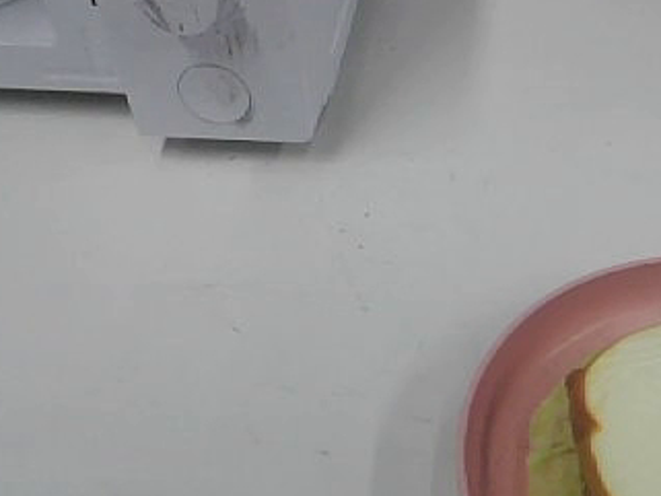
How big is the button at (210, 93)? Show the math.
Real span: about 3.6 cm
Edge pixels: (180, 93), (250, 93)
Span in pixels = 250 - 180 = 70 px
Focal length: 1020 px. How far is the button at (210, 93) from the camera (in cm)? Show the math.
Depth = focal length * real span / span in pixels = 1020 * 3.6 / 70 = 52.5 cm
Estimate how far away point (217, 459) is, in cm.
42.3
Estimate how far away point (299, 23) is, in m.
0.484
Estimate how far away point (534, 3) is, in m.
0.647
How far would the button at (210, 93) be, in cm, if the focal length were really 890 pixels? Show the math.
Depth = focal length * real span / span in pixels = 890 * 3.6 / 70 = 45.8 cm
